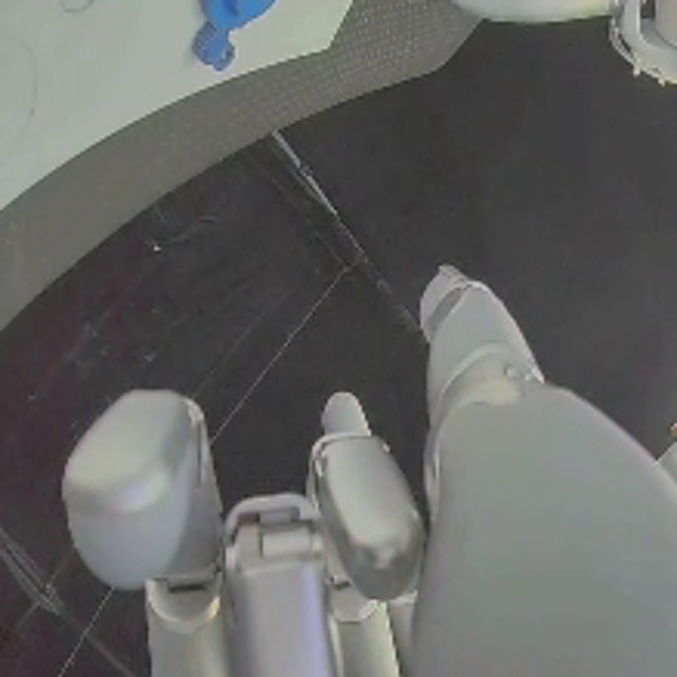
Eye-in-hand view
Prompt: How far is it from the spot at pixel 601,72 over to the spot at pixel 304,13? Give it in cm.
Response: About 85.9 cm apart.

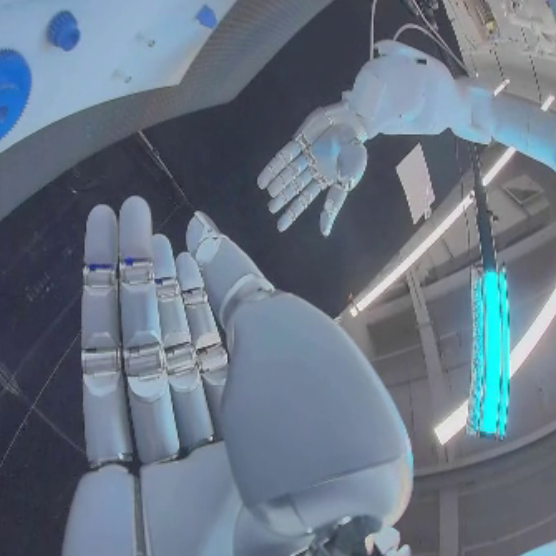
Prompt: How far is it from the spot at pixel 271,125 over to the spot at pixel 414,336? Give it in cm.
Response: About 283.4 cm apart.

